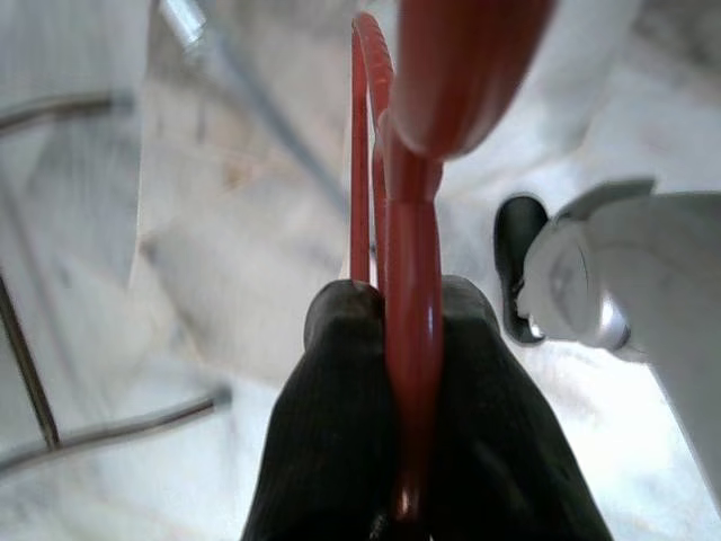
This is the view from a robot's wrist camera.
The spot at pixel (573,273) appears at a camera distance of 263 millimeters.
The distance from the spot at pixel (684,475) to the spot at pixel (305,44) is 764 millimeters.
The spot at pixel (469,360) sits 62 millimeters from the camera.
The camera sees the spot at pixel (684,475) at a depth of 601 millimeters.
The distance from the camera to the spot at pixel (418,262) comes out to 64 millimeters.
